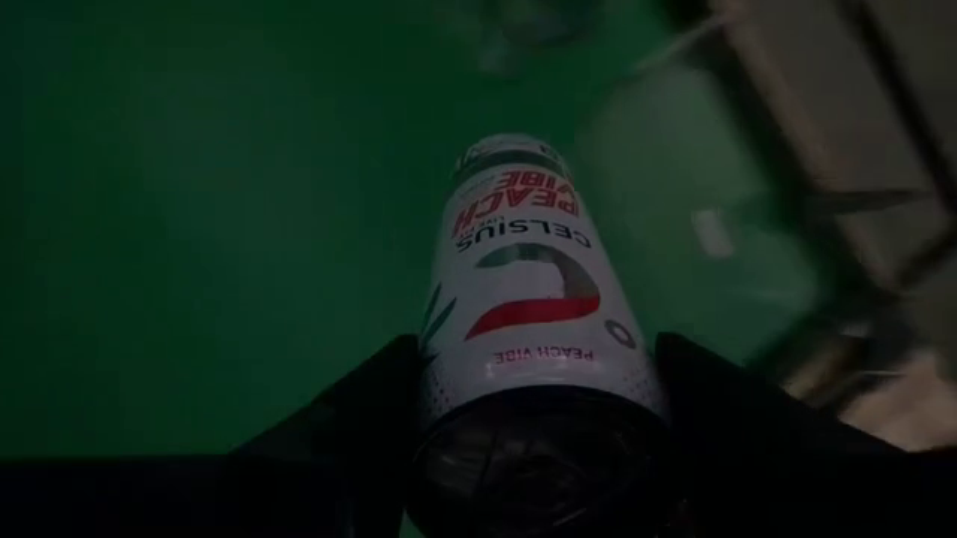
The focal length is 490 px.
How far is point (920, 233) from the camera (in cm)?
39.7
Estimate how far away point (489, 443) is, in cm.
8.7
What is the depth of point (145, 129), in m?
0.306
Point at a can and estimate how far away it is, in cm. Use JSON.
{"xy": [543, 453], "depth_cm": 8.9}
